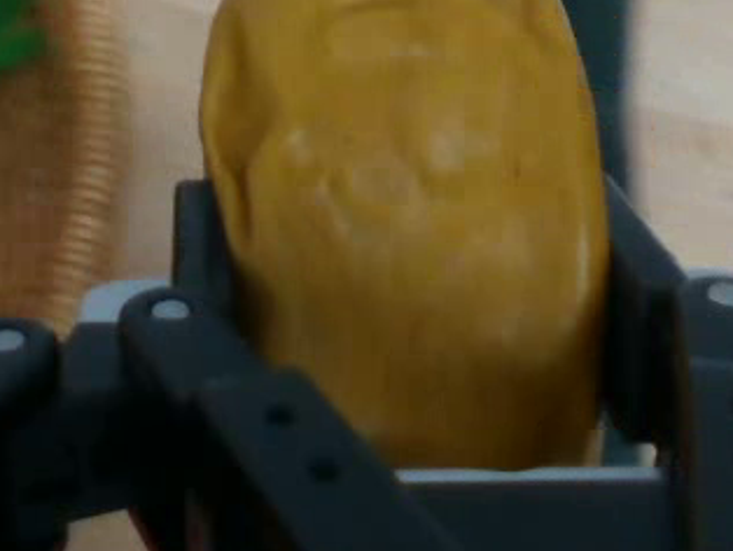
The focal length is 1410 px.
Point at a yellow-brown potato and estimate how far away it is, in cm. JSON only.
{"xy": [402, 127], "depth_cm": 16.5}
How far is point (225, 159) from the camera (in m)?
0.17
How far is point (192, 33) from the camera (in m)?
0.39
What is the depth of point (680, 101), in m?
0.37
